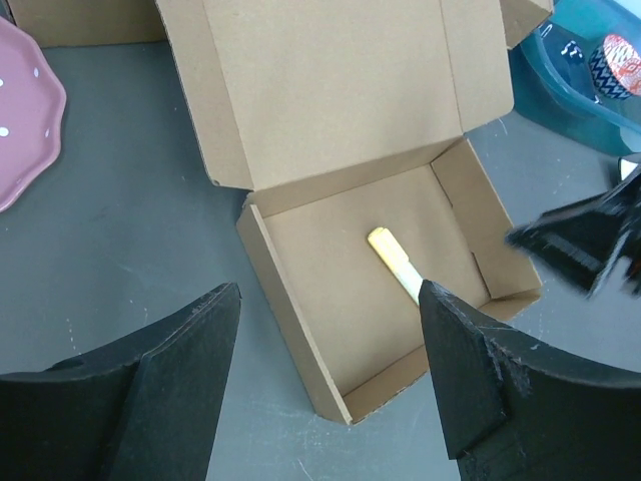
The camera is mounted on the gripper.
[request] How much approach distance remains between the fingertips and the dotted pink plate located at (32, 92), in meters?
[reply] 0.197 m.
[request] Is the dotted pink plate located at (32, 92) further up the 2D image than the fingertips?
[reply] Yes.
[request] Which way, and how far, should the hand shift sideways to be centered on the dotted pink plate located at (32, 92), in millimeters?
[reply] 230 mm left.
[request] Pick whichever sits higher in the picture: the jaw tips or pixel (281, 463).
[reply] The jaw tips.
